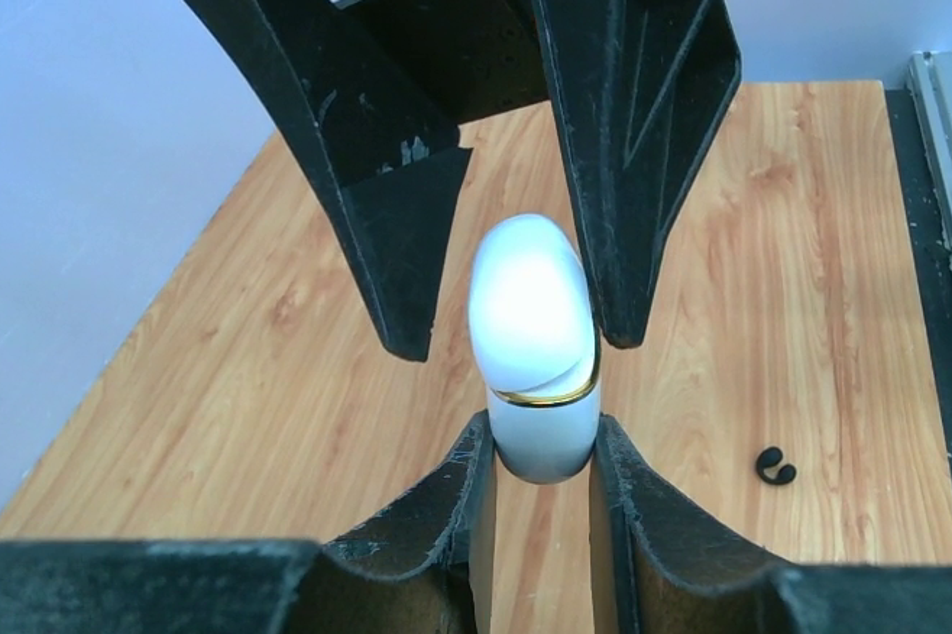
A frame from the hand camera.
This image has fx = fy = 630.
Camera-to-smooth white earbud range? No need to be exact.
around 4 inches
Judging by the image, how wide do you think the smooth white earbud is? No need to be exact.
around 1 inch
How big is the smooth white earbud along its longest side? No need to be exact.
around 2 inches
